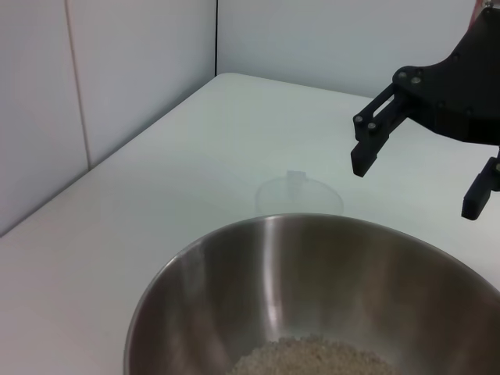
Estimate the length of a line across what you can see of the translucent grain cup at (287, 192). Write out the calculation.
Actual size: about 8.9 cm
Opposite edges: (256, 193), (336, 192)
Size in the image = sqrt((336 - 256)^2 + (193 - 192)^2) = 80 px
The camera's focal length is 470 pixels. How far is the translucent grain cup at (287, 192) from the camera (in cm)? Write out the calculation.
Distance from the camera = focal length * actual size / size in the image = 470 * 8.9 / 80 = 52.3 cm
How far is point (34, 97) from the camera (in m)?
0.439
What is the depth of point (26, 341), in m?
0.348
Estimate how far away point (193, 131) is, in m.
0.631
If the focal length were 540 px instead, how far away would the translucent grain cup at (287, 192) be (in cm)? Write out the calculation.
Distance from the camera = focal length * actual size / size in the image = 540 * 8.9 / 80 = 60.1 cm
